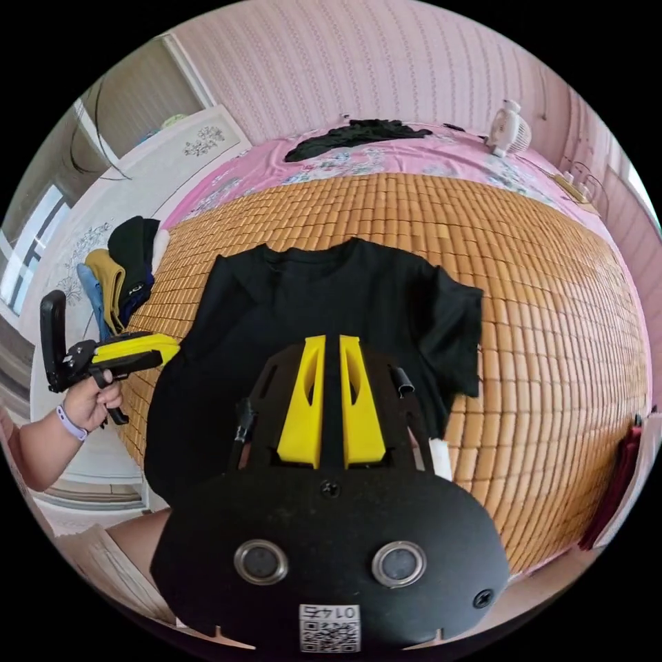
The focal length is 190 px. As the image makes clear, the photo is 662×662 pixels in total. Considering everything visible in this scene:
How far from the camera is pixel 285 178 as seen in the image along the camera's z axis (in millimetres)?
506

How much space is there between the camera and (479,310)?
21.3 cm

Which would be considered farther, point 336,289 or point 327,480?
point 336,289

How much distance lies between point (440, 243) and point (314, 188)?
371mm

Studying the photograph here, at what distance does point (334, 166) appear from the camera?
1.563 ft

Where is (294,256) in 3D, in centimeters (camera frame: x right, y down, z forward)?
(-6.3, -13.7, 30.7)

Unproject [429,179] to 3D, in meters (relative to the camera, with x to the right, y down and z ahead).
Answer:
(0.245, -0.396, 0.350)

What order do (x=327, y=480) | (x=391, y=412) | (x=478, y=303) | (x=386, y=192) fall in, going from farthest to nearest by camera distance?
(x=386, y=192)
(x=478, y=303)
(x=391, y=412)
(x=327, y=480)

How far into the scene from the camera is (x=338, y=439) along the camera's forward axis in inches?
7.80

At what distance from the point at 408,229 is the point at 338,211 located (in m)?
0.157

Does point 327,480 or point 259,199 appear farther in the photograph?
point 259,199

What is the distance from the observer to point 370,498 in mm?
41

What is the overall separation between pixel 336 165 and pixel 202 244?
0.485m

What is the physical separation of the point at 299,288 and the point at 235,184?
793 millimetres

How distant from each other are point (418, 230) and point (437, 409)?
0.288 metres

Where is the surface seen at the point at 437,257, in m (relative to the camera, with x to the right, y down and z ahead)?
(0.165, -0.125, 0.261)

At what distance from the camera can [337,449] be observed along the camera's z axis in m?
0.194

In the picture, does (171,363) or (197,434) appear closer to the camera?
(197,434)

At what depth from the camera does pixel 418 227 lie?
0.292 meters

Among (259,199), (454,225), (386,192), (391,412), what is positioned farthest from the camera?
(259,199)

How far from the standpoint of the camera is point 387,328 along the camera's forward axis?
0.237 m

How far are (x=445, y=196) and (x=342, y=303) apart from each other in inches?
14.04

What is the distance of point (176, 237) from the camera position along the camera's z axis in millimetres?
570
